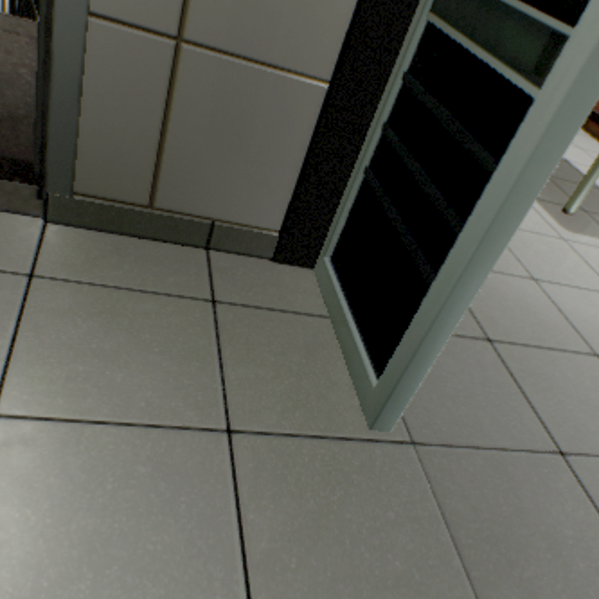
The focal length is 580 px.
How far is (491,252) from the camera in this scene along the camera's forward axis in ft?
3.93

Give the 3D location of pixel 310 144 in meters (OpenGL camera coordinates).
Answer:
(0.03, 0.46, -1.79)

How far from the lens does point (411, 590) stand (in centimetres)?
114

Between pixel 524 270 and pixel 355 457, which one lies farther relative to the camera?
pixel 524 270

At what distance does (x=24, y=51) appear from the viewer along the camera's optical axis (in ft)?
9.33

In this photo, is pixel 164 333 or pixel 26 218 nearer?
pixel 164 333

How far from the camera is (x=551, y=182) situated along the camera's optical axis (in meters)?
4.00

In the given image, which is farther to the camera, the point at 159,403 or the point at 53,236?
the point at 53,236

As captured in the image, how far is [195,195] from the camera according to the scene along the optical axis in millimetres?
1833

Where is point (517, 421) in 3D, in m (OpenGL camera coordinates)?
(0.65, -0.37, -1.72)

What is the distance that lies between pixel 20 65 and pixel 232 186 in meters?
1.53

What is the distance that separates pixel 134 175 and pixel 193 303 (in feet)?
1.42

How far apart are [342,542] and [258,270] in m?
0.99

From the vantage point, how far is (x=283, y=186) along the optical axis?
6.14 feet

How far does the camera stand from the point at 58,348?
138 cm

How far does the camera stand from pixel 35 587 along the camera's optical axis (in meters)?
0.93

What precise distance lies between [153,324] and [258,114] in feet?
2.25

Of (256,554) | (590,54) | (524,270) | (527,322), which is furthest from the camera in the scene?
(524,270)

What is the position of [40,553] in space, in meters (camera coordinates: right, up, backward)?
(-0.46, -0.45, -0.98)

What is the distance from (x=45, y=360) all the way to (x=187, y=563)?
596 millimetres

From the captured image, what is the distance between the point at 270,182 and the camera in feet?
6.09

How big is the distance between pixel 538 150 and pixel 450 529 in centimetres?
84

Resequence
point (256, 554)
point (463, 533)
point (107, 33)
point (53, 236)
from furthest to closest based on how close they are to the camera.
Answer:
point (53, 236) > point (107, 33) > point (463, 533) > point (256, 554)
